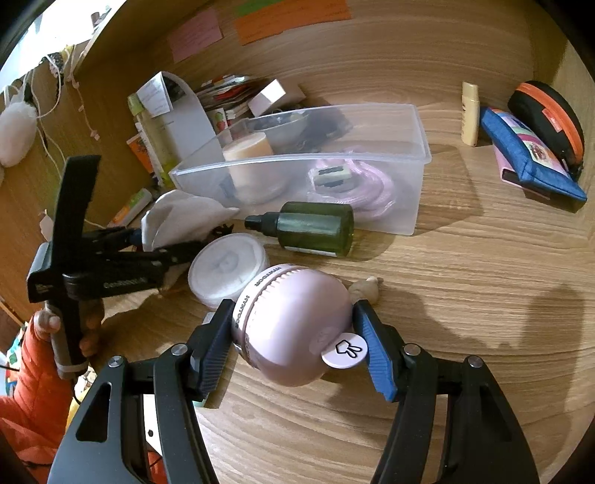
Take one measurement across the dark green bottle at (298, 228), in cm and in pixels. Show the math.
True size ≈ 3.8 cm
Opposite edges: (297, 251), (301, 202)
Size in pixels = √((301 - 297)² + (251 - 202)²) = 49 px
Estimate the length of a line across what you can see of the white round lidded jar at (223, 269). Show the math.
True size ≈ 6.5 cm
Opposite edges: (196, 297), (256, 236)
Size in pixels = √((256 - 196)² + (297 - 236)²) = 86 px
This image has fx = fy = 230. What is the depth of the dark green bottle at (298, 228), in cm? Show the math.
Depth = focal length × true size / size in pixels = 230 × 3.8 / 49 = 17.8 cm
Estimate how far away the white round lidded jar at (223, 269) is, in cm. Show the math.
Depth = focal length × true size / size in pixels = 230 × 6.5 / 86 = 17.4 cm
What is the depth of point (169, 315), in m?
0.183
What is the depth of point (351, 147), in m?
0.286
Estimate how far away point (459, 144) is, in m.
0.260
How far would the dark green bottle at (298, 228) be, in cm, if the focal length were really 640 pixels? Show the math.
Depth = focal length × true size / size in pixels = 640 × 3.8 / 49 = 49.6 cm
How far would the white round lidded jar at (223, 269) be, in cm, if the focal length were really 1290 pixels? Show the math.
Depth = focal length × true size / size in pixels = 1290 × 6.5 / 86 = 97.5 cm
